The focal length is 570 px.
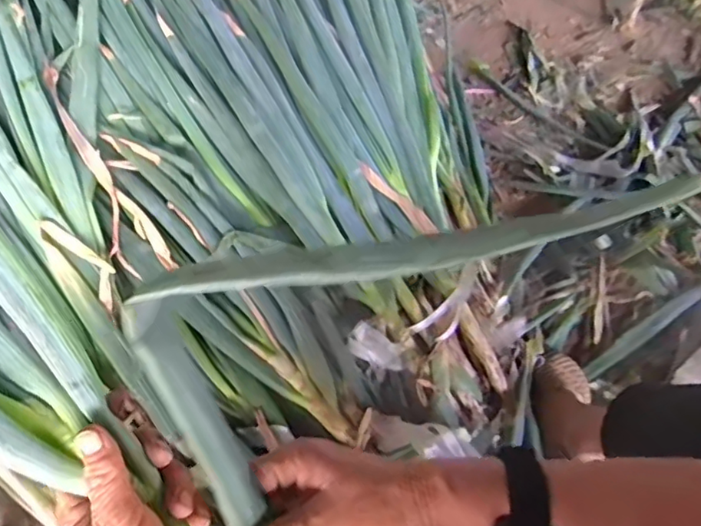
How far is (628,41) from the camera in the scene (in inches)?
93.00

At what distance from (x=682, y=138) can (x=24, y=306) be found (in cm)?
189.2

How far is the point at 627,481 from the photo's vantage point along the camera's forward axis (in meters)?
0.351

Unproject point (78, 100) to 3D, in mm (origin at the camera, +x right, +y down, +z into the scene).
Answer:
(-409, -244, 796)

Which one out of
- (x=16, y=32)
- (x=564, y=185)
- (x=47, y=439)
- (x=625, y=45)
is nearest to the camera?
(x=47, y=439)

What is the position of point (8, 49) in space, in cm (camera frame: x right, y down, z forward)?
(-48.8, -30.5, 73.8)

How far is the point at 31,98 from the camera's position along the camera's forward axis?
74.7cm

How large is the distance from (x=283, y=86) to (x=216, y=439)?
2.320ft

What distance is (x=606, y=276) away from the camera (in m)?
1.297

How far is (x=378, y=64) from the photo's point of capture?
100.7 centimetres

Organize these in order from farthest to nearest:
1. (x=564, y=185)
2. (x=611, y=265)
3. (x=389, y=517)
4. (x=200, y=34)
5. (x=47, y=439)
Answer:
1. (x=564, y=185)
2. (x=611, y=265)
3. (x=200, y=34)
4. (x=389, y=517)
5. (x=47, y=439)

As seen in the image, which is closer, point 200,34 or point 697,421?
point 697,421

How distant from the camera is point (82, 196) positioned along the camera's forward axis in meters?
0.760

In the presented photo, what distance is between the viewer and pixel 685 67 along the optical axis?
218.3cm

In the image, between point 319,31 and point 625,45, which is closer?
point 319,31

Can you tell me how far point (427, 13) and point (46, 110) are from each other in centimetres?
183.2

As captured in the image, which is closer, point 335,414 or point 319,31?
point 335,414

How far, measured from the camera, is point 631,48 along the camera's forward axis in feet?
7.680

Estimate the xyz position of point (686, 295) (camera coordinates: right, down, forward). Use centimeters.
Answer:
(63.9, 6.1, 123.3)

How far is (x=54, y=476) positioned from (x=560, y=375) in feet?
3.087

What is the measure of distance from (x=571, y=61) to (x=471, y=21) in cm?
40.1

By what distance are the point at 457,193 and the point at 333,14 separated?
1.441ft

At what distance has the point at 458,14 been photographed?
90.58 inches
